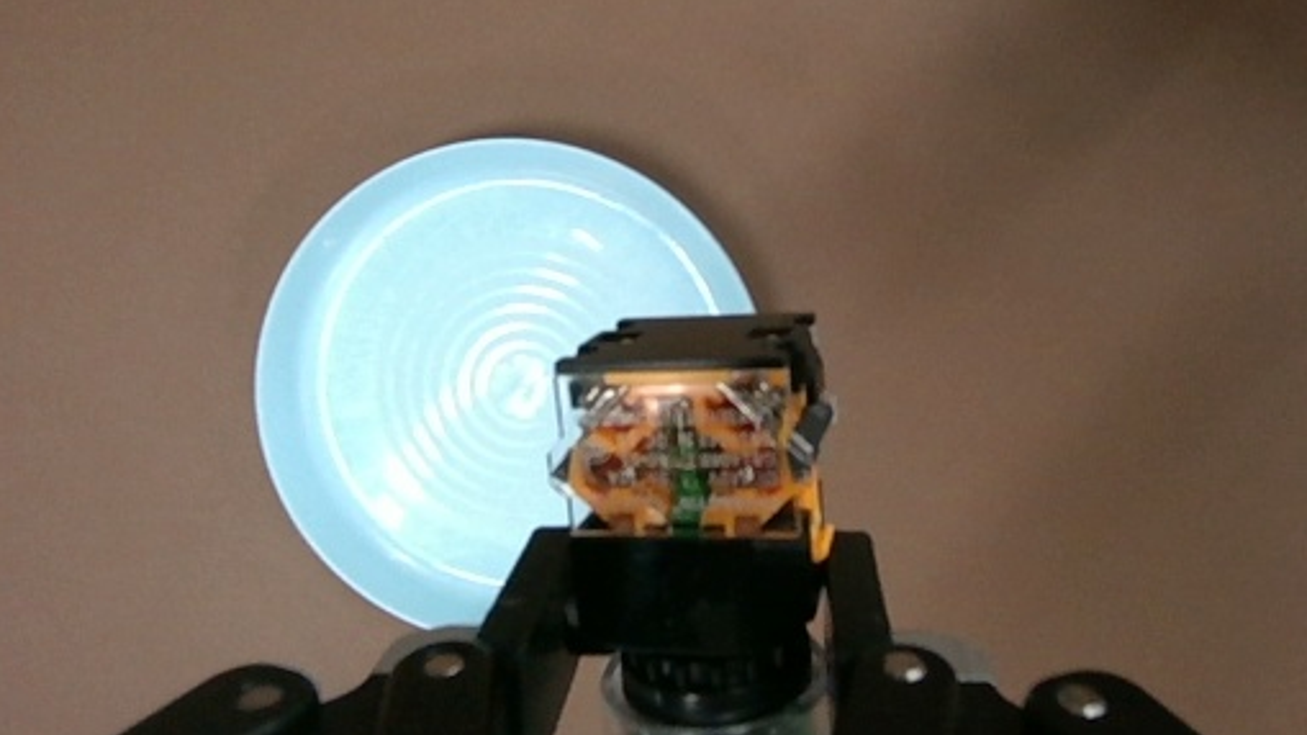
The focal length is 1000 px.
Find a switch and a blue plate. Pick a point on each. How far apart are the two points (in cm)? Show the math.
Switch: pixel (689, 458), depth ≈ 13.2 cm
Blue plate: pixel (442, 361), depth ≈ 36.9 cm
Difference across the image ≈ 10.9 cm
Depth difference = 36.9 − 13.2 = 23.7 cm
Total distance = √(difference across the image² + depth difference²) = √(10.9² + 23.7²) = 26.1 cm
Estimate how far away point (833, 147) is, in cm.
37.4
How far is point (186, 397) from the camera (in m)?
0.375
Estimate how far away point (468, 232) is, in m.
0.365
